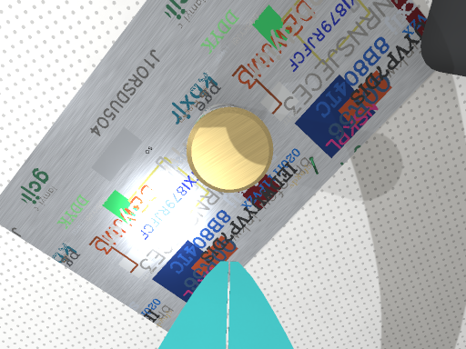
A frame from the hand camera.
**Give the distance from the end effector fingertips to the bolt at [313, 164].**
About 242mm.

**Give the distance from the end effector fingertips to the can at [229, 148].**
About 103mm.

**Give the distance from the end effector fingertips to the point at [390, 84].**
About 306mm.

**Give the distance from the end effector fingertips to the point at [193, 144].**
About 106mm.

